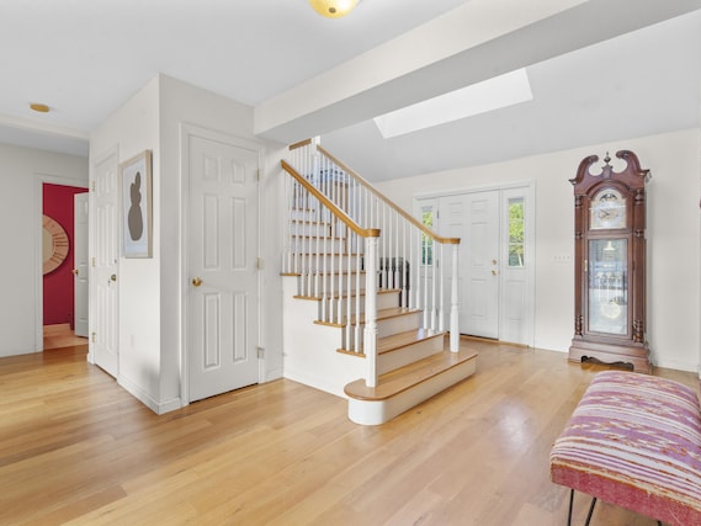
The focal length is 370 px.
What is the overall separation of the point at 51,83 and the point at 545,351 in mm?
5219

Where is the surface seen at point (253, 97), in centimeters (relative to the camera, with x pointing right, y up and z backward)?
(-78, 132, -299)

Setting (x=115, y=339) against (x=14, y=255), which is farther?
(x=14, y=255)

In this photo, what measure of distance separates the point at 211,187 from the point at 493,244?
3489 mm

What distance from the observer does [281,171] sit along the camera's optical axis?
11.1 feet

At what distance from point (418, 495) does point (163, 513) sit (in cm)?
111

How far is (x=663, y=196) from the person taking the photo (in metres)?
3.65

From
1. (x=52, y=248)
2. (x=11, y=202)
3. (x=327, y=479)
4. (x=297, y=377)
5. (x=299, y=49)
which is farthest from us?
(x=52, y=248)

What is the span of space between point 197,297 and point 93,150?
2.17 metres

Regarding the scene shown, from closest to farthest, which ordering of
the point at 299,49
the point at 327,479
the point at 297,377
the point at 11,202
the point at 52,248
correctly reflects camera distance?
the point at 327,479 < the point at 299,49 < the point at 297,377 < the point at 11,202 < the point at 52,248

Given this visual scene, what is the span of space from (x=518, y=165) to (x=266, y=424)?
403 cm

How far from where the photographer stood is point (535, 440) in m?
2.22

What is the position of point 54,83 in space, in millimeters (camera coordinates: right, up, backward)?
(-2161, 1316, -2745)

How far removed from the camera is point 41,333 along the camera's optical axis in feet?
14.3

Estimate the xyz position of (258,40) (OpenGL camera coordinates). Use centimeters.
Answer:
(-55, 134, -224)

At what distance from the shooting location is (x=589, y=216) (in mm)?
3791

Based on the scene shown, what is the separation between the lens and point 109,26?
2106 mm

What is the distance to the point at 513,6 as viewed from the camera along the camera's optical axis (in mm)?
1715

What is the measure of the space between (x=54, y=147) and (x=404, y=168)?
4226mm

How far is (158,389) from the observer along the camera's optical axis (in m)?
2.63

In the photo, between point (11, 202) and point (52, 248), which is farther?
point (52, 248)

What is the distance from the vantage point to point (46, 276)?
560 centimetres

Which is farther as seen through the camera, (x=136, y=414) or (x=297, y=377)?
(x=297, y=377)
